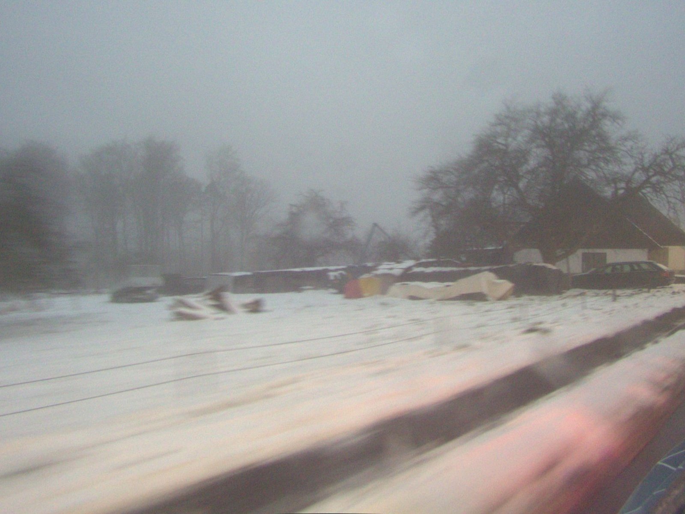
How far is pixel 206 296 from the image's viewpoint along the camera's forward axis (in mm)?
14618

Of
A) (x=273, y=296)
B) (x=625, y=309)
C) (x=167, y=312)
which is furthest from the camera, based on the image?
(x=273, y=296)

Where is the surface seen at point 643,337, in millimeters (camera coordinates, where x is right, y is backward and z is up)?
(5166, -7462, -1323)

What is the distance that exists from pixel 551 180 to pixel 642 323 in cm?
1400

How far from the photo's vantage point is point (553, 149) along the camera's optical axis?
21088mm

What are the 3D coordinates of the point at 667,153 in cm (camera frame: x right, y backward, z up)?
(1444, -1930, 445)

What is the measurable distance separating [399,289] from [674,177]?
11.9m

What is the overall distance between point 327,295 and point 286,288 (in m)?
6.07

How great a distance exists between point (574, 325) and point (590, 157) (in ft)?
63.1

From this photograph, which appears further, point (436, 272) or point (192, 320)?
point (436, 272)

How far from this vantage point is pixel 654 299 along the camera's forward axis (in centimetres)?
1323

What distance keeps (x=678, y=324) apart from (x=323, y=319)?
7662 mm

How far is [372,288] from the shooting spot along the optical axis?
73.6 feet

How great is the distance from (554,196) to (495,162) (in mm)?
4737

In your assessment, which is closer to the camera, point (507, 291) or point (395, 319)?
point (395, 319)

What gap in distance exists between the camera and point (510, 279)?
20283 mm

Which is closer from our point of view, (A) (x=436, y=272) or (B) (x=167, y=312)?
(B) (x=167, y=312)

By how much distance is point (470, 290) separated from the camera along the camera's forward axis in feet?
58.1

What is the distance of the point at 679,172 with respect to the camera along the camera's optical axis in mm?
17394

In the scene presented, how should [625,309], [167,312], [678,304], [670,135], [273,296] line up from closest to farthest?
[625,309], [678,304], [167,312], [670,135], [273,296]

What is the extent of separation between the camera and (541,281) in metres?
19.3

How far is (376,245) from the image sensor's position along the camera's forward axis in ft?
120

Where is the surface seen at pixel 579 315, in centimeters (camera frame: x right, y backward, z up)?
(503, -921, -118)
